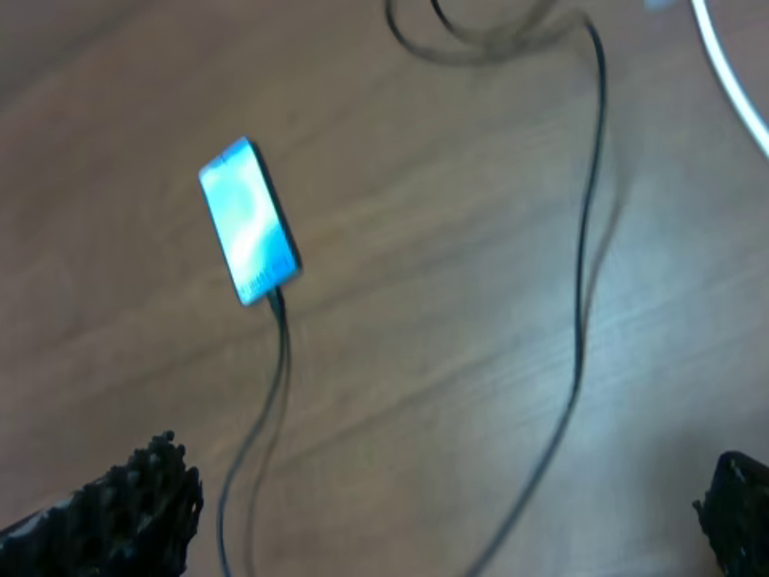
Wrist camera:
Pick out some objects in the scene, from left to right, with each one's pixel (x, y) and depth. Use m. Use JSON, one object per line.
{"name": "small blue electronic device", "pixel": [260, 254], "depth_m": 0.497}
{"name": "black cable", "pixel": [276, 300], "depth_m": 0.489}
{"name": "black cable", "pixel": [492, 48], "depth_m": 0.447}

